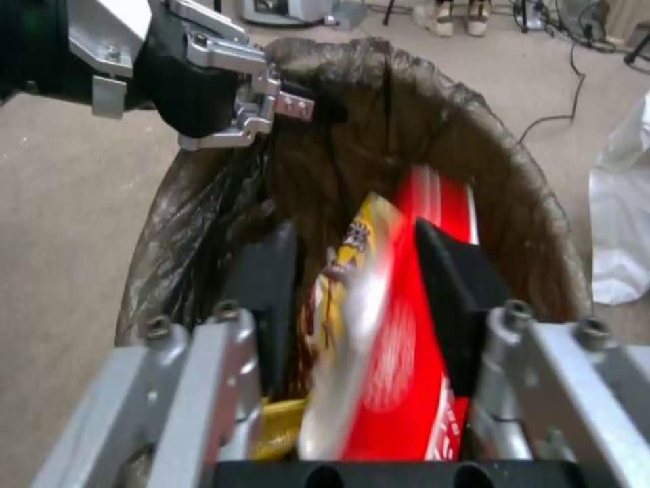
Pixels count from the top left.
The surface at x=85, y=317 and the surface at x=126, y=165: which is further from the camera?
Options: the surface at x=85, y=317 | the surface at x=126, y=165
the surface at x=126, y=165
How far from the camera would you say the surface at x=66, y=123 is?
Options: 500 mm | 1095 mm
1095 mm
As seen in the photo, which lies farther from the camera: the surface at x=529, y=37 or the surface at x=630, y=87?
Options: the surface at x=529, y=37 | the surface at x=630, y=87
the surface at x=529, y=37
